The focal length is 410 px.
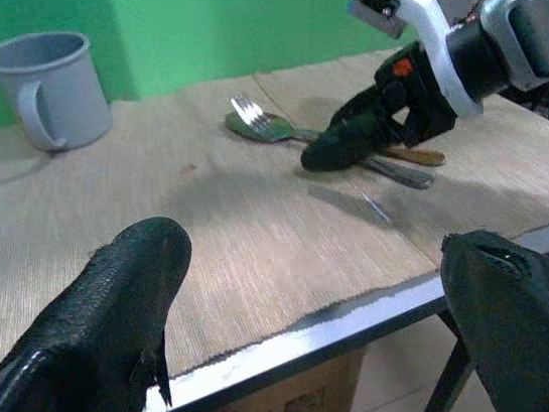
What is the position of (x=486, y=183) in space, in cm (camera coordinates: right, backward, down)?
(16.3, -31.2, -1.7)

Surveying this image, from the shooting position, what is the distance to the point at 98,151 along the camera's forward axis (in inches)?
14.54

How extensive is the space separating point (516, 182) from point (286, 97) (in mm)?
231

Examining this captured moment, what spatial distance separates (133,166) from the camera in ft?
1.145

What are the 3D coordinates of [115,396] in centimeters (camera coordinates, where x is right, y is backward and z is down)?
(-2.5, -6.5, 3.1)

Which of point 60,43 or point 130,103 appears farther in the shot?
point 130,103

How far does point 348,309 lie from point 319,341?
26 millimetres

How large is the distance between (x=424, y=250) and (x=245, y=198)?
0.132m

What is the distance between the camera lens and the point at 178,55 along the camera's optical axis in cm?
43.8

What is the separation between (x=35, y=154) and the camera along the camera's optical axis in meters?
0.369

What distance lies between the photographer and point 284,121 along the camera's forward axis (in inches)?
14.98

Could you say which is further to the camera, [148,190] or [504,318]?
[148,190]

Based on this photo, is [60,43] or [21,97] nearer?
[21,97]

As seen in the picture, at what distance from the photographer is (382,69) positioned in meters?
0.269

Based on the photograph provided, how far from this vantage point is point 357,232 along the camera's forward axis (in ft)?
0.906

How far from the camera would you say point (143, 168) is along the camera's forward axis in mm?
346

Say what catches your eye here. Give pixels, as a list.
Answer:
- wooden-handled utensil [416,154]

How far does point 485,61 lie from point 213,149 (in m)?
0.221
